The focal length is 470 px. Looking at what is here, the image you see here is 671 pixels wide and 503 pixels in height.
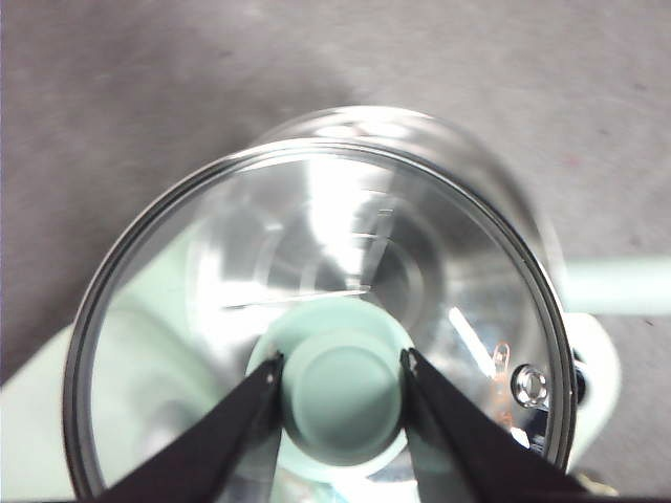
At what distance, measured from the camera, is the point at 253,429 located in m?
0.09

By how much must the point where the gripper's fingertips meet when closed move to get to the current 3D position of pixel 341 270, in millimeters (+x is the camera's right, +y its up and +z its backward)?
(-2, 22, -60)

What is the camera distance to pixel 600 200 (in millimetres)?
369

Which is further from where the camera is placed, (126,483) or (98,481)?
(98,481)

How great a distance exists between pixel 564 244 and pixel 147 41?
0.34 m

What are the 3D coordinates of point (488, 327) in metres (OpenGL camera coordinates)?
(0.049, -0.025, -0.161)

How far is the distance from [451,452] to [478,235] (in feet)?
0.31

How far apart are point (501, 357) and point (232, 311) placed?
96mm

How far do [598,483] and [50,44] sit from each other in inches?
19.51

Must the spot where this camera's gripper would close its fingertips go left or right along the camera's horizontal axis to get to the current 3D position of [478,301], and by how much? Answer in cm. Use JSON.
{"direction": "right", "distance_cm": 4.5}

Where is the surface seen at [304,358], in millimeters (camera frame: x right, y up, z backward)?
(-9, -24, -106)

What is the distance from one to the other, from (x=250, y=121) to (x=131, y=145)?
0.08 m

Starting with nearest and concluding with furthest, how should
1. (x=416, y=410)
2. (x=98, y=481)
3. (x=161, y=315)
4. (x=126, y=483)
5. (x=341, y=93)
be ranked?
(x=126, y=483), (x=416, y=410), (x=98, y=481), (x=161, y=315), (x=341, y=93)

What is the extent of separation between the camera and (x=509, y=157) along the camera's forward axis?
0.36 metres

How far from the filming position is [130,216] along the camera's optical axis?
0.32 meters

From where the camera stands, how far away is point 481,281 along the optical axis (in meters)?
0.16

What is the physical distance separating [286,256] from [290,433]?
8.2 centimetres

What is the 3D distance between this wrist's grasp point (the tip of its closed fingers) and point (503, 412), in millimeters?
65

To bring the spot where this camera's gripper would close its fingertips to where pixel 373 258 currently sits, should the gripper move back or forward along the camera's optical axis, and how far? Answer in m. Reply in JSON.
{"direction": "forward", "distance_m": 0.059}

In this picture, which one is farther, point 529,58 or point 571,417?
point 529,58

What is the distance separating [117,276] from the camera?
14.1 centimetres

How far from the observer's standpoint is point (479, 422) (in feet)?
0.28

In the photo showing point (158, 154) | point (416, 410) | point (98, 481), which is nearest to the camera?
point (416, 410)

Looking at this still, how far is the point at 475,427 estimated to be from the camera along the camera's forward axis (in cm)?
8.3

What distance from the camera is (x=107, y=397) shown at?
0.22 m

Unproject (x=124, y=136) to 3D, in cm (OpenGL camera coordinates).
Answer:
(-15.1, 8.0, -33.0)

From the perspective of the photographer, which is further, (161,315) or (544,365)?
(161,315)
